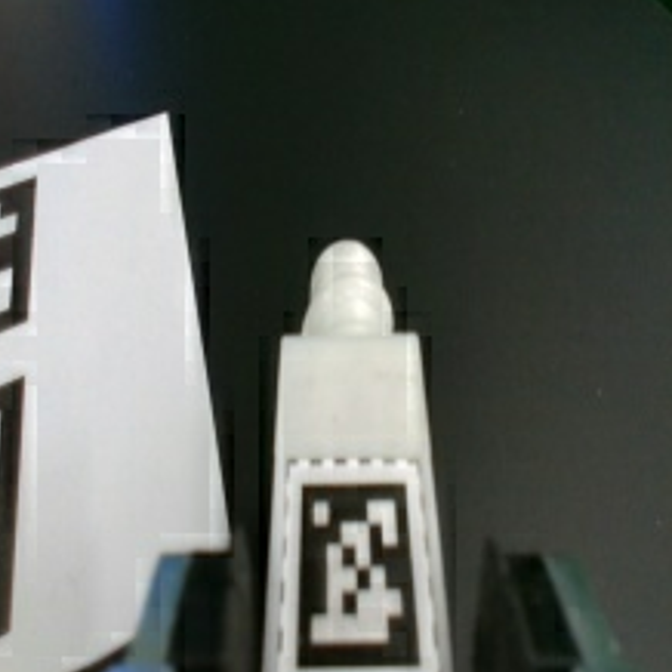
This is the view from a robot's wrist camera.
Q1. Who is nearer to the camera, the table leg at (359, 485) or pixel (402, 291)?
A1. table leg at (359, 485)

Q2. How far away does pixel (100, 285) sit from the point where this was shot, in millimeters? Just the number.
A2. 162

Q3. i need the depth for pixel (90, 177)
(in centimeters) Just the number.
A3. 18.7

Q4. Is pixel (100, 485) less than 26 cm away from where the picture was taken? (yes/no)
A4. yes

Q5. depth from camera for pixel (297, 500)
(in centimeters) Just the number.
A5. 9.0

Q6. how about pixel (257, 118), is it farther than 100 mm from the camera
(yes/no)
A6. yes

